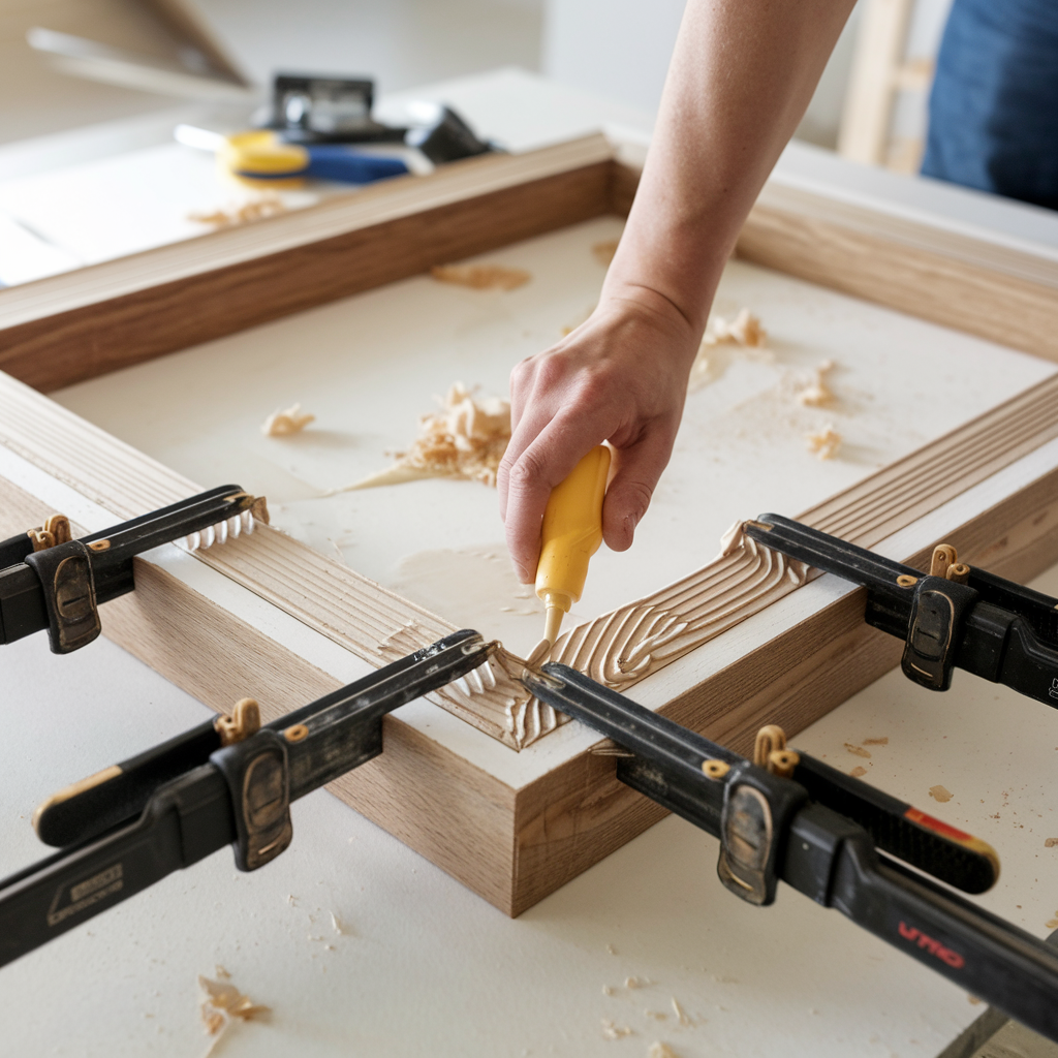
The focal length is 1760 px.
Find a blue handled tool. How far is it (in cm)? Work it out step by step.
Location: (290, 159)
Opposite edges: (178, 139), (406, 172)
Apparent span = sqrt((406 - 178)^2 + (172 - 139)^2) = 230 px
True span: about 19.5 cm
Depth = focal length * true span / apparent span = 1760 * 19.5 / 230 = 149.2 cm
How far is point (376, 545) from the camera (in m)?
0.991
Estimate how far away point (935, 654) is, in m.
0.870
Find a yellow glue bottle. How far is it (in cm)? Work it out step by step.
Location: (570, 537)
Opposite edges: (545, 636), (596, 446)
Apparent span = sqrt((596 - 545)^2 + (636 - 446)^2) = 197 px
True span: about 9.7 cm
Depth = focal length * true span / apparent span = 1760 * 9.7 / 197 = 86.7 cm
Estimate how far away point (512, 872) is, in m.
0.789
